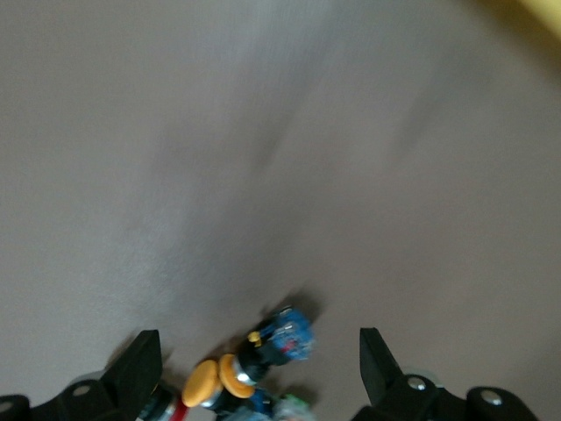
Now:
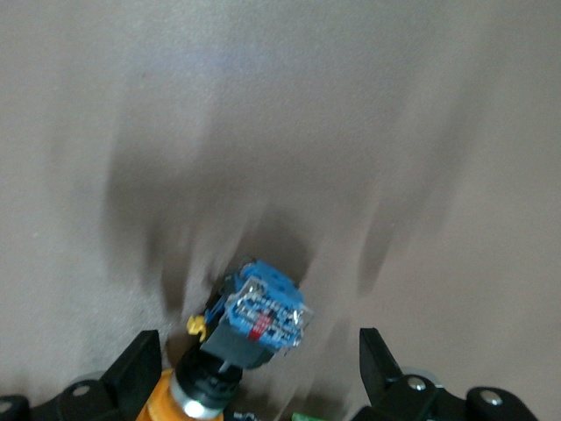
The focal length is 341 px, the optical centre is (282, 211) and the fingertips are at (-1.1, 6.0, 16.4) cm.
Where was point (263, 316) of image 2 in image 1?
[292, 342]
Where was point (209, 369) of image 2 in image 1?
[255, 361]
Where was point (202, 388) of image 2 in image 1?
[251, 369]
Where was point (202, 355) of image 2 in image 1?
[254, 353]
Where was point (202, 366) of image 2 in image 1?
[252, 358]
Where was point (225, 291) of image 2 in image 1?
[273, 323]
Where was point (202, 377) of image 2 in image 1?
[252, 364]
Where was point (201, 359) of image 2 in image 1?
[252, 355]
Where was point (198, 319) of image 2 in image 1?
[255, 333]
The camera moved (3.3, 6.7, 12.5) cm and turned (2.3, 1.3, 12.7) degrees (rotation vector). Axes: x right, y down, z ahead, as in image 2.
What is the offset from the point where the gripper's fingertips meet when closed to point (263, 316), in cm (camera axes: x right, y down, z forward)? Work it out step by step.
Same point in image 1: (292, 342)
Lens distortion: small
With the camera's turn undone = (292, 342) rotated by (-2.3, -1.3, -12.7) degrees = (315, 353)
Shift in x = 315 − 263 = 52 px
Pixels from centre = 315 − 282 = 33 px
Depth = (focal length × move right − pixels from centre × move ahead) / shift = (341 × 3.3 − 33 × 12.5) / 52 = (1125.3 − 412.5) / 52 = 712.8 / 52 = 13.7 cm
Right of the camera = (x − centre x) × depth / focal length = (263 − 282) × 13.7 / 341 = -0.8 cm
Down from the camera = (y − centre y) × depth / focal length = (316 − 211) × 13.7 / 341 = 4.2 cm
From the fingertips = (right, down, depth) − fingertips = (-0.8, 4.2, 13.7) − (-1.1, 6.0, 16.4) = (0.3, -1.8, -2.7) cm
If I closed now, would that point be between the fingertips? no
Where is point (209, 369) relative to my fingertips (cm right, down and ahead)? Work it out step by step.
Same point in image 1: (255, 361)
Lens distortion: small
With the camera's turn undone = (255, 361) rotated by (-2.3, -1.3, -12.7) degrees = (283, 381)
Shift in x = 283 − 209 = 74 px
Pixels from centre = 283 − 282 = 1 px
Depth = (focal length × move right − pixels from centre × move ahead) / shift = (341 × 3.3 − 1 × 12.5) / 74 = (1125.3 − 12.5) / 74 = 1112.8 / 74 = 15.0 cm
Right of the camera = (x − centre x) × depth / focal length = (209 − 282) × 15.0 / 341 = -3.2 cm
Down from the camera = (y − centre y) × depth / focal length = (369 − 211) × 15.0 / 341 = 7.0 cm
From the fingertips = (right, down, depth) − fingertips = (-3.2, 7.0, 15.0) − (-1.1, 6.0, 16.4) = (-2.1, 1.0, -1.4) cm
If I closed now, would that point be between the fingertips? maybe
